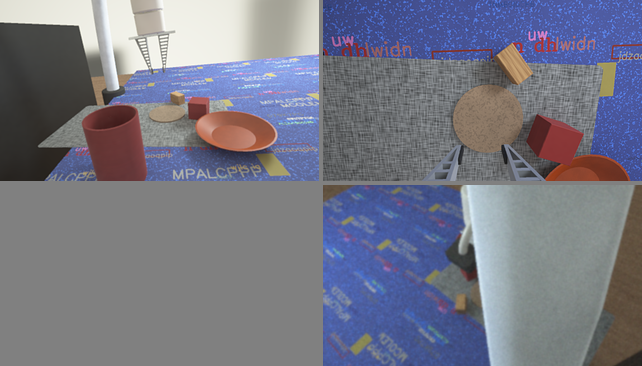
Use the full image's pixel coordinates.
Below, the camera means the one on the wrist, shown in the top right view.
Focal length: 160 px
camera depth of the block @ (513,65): 0.185 m
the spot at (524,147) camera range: 0.229 m
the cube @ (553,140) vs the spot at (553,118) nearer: the cube @ (553,140)
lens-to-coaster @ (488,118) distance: 0.217 m
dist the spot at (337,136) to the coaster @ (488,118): 0.208 m
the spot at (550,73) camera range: 0.219 m
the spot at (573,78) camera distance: 0.221 m
